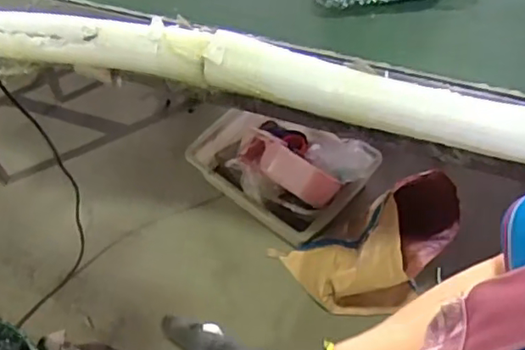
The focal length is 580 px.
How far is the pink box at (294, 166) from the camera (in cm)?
171.4
